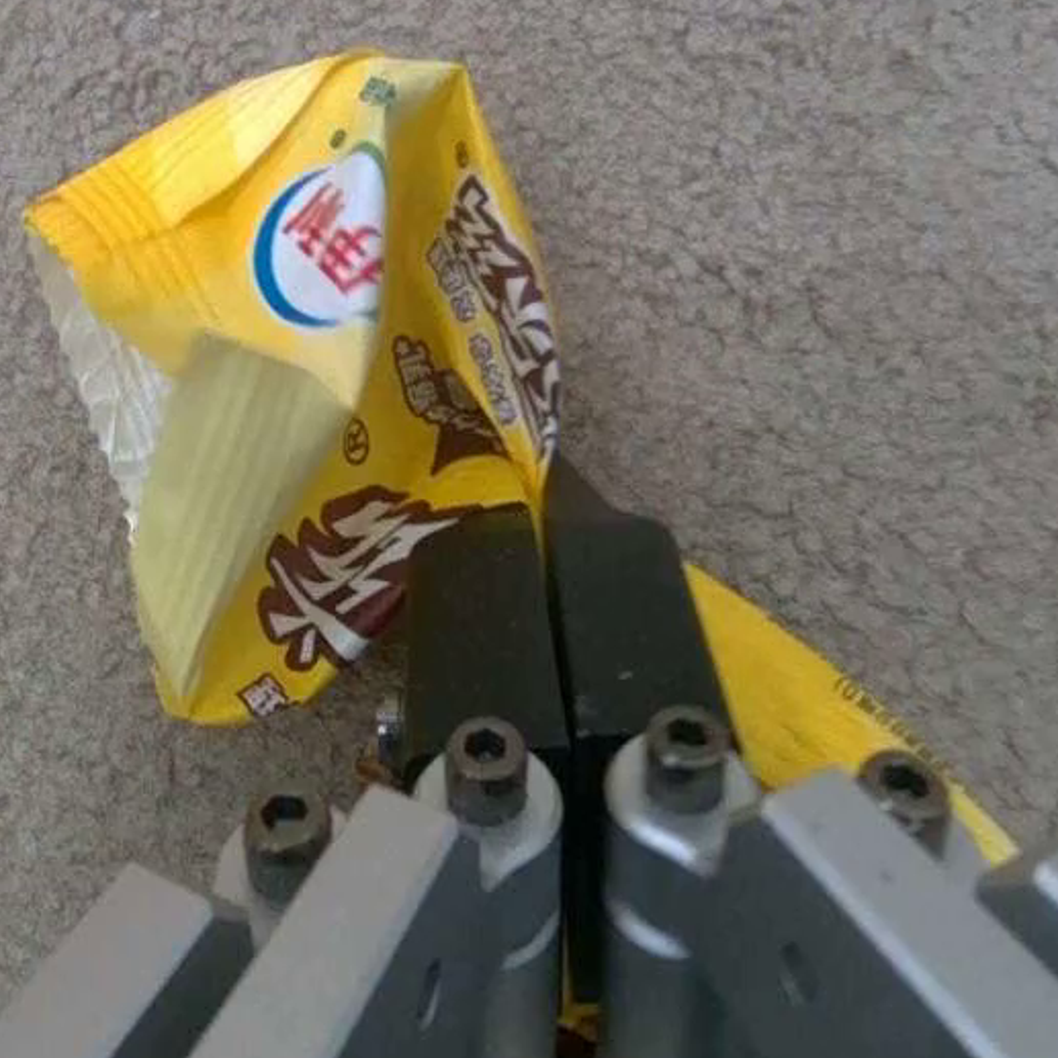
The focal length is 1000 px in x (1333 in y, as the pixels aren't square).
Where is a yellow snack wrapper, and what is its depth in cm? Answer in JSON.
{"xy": [301, 301], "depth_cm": 10.3}
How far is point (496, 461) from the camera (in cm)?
12.0
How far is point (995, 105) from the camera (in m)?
0.139
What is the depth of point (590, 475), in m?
0.130
